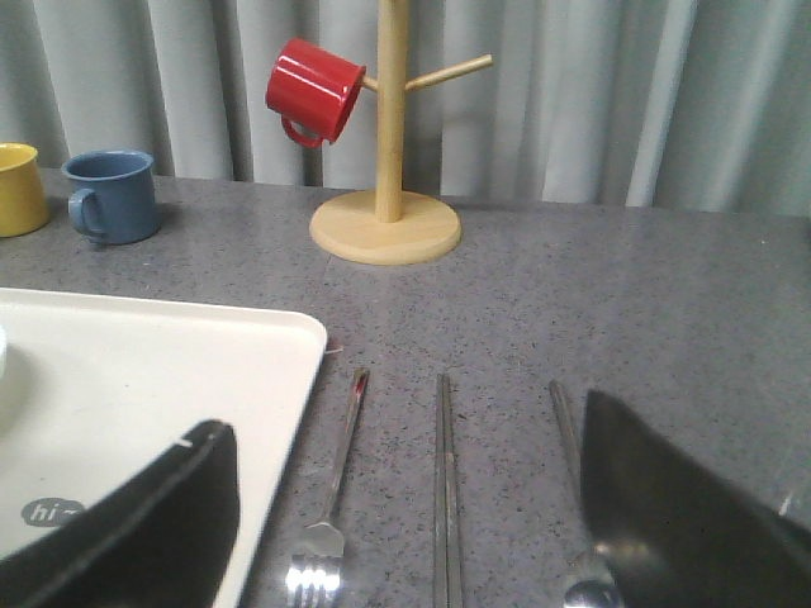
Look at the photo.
### Pushing it away from the image centre, which direction does the white plate seen at [110, 376] go: right or left?
left

### If I add a logo on one half, which half keeps it off the part of the white plate seen at [110, 376], right or left?
right

